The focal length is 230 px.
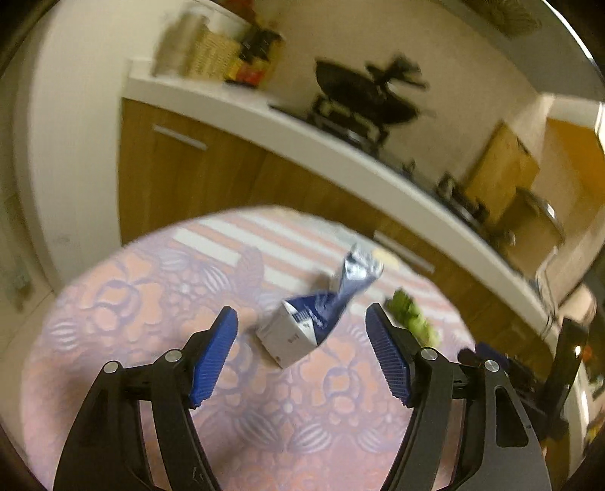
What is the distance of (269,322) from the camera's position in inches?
6.17

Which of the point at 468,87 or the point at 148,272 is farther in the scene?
the point at 468,87

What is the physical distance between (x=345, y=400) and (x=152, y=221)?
1.915 ft

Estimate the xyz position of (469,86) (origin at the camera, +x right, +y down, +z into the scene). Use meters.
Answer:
(0.654, -0.643, 0.551)

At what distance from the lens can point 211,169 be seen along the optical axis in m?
0.39

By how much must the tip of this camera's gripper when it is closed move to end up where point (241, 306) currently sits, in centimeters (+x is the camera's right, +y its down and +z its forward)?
(-5.2, 1.3, 5.8)

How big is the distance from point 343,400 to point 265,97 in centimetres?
72.9

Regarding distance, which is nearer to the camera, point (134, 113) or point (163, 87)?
point (163, 87)

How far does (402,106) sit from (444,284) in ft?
1.33

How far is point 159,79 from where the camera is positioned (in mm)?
322

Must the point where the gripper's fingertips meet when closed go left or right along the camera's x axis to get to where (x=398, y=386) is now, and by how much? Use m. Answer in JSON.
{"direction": "right", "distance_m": 0.036}

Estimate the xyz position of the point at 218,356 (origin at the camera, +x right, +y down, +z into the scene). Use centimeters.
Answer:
(-3.5, 4.4, 8.6)

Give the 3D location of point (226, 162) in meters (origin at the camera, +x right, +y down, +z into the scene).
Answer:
(-0.135, -0.156, 0.378)

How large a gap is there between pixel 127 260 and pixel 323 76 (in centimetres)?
55.7

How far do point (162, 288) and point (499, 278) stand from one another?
1.837ft

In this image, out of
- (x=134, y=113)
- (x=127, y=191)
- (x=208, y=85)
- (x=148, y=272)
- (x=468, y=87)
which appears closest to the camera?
(x=148, y=272)

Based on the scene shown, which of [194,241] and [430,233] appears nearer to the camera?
[194,241]

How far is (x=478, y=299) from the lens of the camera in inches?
16.04

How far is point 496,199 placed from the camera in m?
0.71

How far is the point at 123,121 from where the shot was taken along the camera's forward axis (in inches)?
14.15

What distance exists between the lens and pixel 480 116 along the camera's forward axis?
1.985 feet

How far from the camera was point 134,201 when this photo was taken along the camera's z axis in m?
0.49

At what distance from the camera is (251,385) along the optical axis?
0.14 m

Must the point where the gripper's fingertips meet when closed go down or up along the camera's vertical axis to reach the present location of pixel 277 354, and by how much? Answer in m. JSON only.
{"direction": "down", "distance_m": 0.042}

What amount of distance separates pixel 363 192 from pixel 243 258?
0.22 metres

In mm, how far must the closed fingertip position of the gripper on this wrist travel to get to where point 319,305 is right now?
33

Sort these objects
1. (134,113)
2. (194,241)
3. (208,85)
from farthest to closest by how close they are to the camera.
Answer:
(208,85), (134,113), (194,241)
